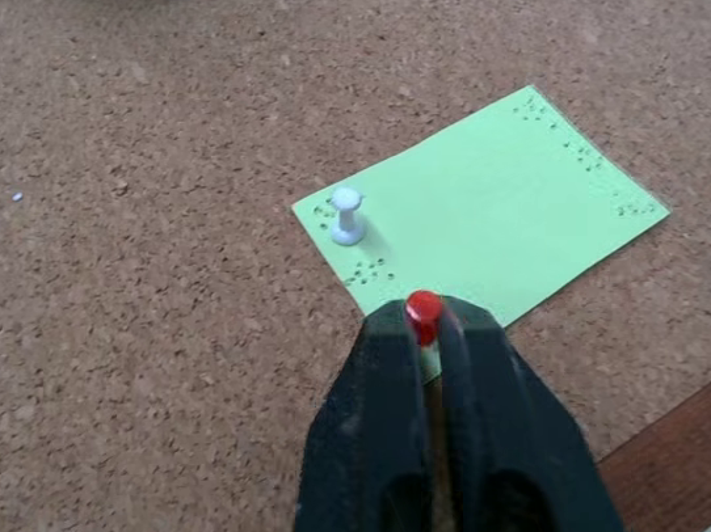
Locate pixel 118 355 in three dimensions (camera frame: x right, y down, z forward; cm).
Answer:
(-4.8, 1.8, 10.5)

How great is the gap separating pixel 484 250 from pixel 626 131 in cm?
5.9

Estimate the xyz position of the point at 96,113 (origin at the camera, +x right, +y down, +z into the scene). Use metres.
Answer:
(-0.069, -0.041, 0.138)

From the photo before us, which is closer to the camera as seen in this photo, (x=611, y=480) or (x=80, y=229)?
(x=611, y=480)

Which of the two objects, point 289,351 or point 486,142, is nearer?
point 289,351

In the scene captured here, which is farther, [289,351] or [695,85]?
[695,85]

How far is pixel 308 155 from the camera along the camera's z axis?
13.1 cm

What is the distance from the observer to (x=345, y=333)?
10.8 centimetres

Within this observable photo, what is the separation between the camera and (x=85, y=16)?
0.157 meters

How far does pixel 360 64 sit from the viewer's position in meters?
0.148

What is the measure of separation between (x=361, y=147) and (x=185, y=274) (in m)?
0.054

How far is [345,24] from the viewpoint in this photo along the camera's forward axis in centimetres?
15.7

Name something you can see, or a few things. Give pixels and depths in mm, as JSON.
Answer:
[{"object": "red pushpin", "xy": [421, 308], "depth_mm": 96}, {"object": "pale-headed pushpin", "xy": [346, 215], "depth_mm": 111}]

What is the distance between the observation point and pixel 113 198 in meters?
0.124

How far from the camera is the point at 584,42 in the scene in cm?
15.4

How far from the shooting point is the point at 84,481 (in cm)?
9.4

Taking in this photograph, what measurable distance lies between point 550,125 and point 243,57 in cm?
8.9

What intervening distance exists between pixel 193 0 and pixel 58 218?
8.5cm
